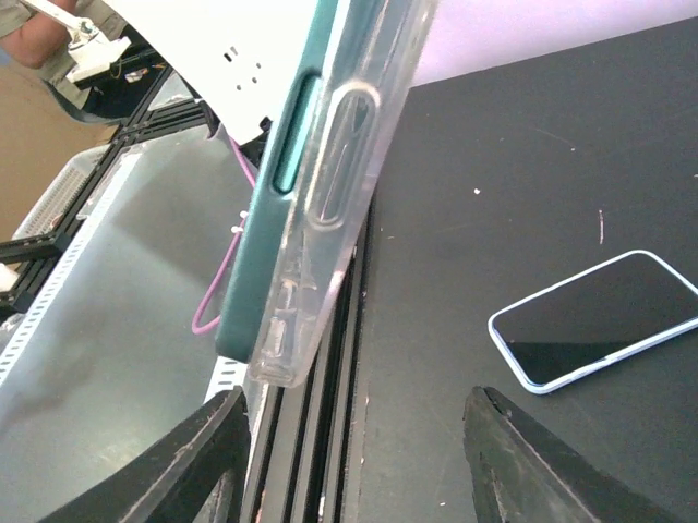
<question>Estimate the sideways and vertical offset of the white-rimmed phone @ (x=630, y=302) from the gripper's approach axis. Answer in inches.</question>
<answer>8.7 inches right, 4.1 inches down</answer>
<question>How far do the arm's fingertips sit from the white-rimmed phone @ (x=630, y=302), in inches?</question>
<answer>13.0 inches</answer>
